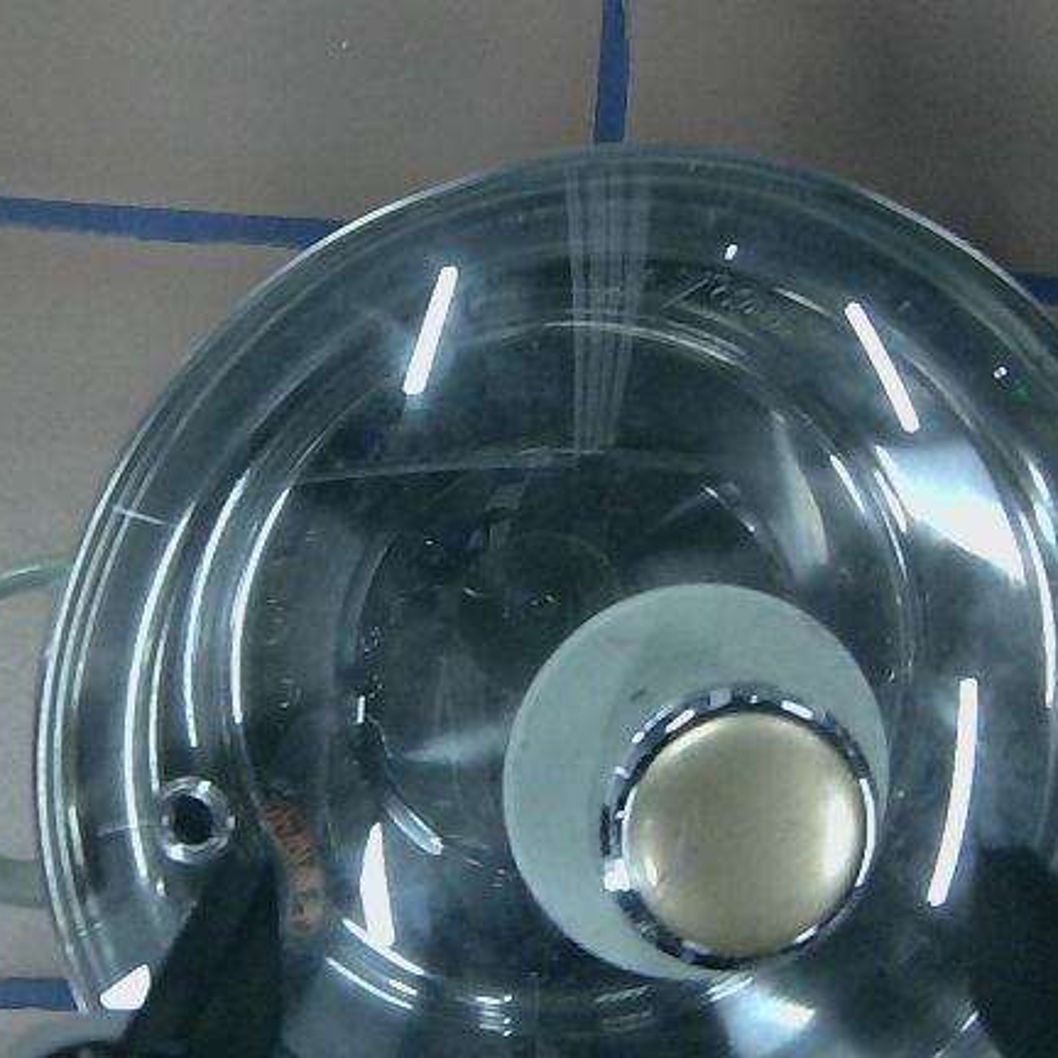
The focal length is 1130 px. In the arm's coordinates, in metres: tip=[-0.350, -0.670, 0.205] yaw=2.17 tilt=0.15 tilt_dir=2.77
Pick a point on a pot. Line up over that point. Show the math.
Pot: pixel (633, 689)
Spot straight below the gripper: (607, 865)
Offset right in the image ≈ 0.007 m
Offset up in the image ≈ 0.023 m
Image right, in the arm's axes = (cos(yaw), sin(yaw)) = (cos(2.17), sin(2.17)) = (-0.564, 0.826)
Image up, in the arm's axes = (-sin(yaw), cos(yaw)) = (-0.826, -0.564)
Move = offset right × image right + offset up × image up = 0.007 × (-0.564, 0.826) + 0.023 × (-0.826, -0.564) = (-0.023, -0.007) m
Goal = tip + move = (-0.350, -0.670) + (-0.023, -0.007) = (-0.373, -0.677) m
Length of the move = √((-0.023)² + (-0.007)²) = 0.024 m
Lined up to begin with (within 0.02 m)? 0.024 ≥ 0.02, so no
